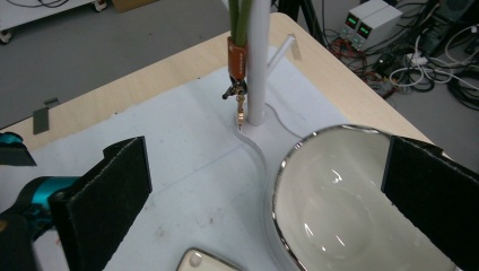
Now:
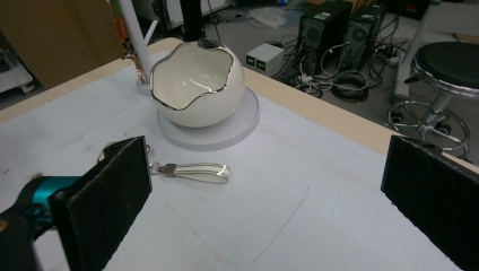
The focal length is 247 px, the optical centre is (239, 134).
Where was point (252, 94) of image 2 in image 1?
hidden
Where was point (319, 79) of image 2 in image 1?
[435, 65]
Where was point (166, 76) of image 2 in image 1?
[296, 166]
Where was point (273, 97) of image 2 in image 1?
hidden
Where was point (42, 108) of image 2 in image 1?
[107, 125]
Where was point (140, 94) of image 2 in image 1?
[236, 137]
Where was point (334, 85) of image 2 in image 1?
[455, 78]
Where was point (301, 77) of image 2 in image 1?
[412, 56]
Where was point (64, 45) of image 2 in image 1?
out of view
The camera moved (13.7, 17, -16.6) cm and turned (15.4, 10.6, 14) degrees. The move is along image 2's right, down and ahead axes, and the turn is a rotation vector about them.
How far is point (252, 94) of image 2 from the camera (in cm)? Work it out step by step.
In image 1: hidden, so can't triangulate
Depth ≈ 42.6 cm
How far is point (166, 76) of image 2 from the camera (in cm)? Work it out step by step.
In image 1: (296, 166)
Lens distortion: small
With the camera's turn undone = (296, 166) rotated by (-15.4, -10.6, -14) degrees = (266, 225)
Shift in y = 225 − 76 = 149 px
Pixels from centre = 225 − 134 = 91 px
Depth = (focal length × move down − pixels from centre × move ahead) ÷ shift = (247 × 17 − 91 × (-16.6)) ÷ 149 = (4199 − (-1510.6)) ÷ 149 = 5709.6 ÷ 149 = 38.3 cm
